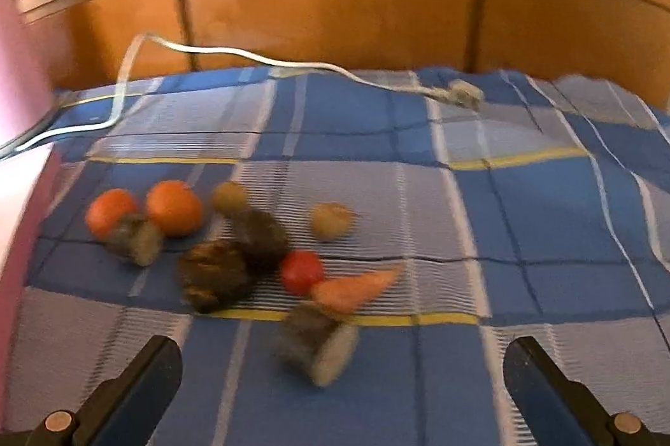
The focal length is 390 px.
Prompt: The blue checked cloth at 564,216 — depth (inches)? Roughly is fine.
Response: 11 inches

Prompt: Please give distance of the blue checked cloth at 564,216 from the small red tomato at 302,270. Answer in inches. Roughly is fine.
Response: 8 inches

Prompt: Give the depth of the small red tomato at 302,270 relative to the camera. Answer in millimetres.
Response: 214 millimetres

